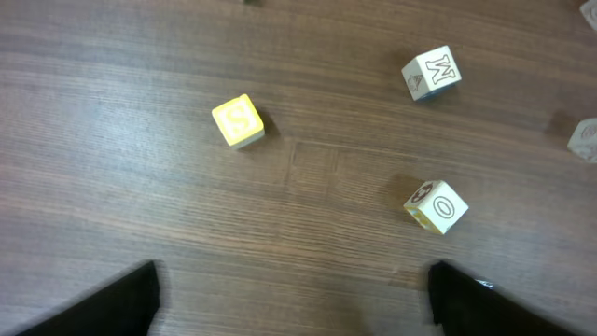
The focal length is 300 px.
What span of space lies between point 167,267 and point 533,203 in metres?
0.320

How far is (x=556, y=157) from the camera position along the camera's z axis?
273 millimetres

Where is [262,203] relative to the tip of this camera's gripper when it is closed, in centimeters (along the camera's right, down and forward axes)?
(-2.9, -0.5, 15.6)

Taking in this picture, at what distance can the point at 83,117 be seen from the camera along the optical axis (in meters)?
0.246

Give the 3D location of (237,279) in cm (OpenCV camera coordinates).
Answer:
(-5.0, 9.0, 24.6)

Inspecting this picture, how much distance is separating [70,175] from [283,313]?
8.08 inches

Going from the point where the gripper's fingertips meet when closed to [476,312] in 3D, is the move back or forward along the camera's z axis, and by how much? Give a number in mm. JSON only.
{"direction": "back", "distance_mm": 26}

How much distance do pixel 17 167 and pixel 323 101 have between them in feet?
0.831

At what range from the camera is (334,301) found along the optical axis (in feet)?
0.820

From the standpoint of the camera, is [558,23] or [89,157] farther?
[558,23]

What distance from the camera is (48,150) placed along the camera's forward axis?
24.2 centimetres

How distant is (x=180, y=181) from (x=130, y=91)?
86mm

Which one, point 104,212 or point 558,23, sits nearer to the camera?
point 104,212

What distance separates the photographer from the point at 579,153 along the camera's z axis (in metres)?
0.269

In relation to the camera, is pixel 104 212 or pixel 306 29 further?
pixel 306 29

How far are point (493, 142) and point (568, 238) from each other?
0.109 m

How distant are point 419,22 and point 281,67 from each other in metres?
0.133

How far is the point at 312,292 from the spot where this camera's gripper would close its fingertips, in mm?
169

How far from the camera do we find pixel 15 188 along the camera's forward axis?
0.238 m

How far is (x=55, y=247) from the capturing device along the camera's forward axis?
0.237 meters

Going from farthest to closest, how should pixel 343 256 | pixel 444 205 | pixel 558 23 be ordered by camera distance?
1. pixel 558 23
2. pixel 343 256
3. pixel 444 205

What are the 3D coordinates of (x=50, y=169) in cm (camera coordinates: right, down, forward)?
(-20.0, 0.1, 24.1)

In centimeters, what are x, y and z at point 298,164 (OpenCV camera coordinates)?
(0.0, -0.3, 25.6)

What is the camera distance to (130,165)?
0.806 feet

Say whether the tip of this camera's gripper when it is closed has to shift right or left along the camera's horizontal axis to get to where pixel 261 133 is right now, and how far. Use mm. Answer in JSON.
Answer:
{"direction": "left", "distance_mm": 29}

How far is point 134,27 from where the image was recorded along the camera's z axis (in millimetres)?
254

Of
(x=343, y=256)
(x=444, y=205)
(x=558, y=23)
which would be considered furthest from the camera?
(x=558, y=23)
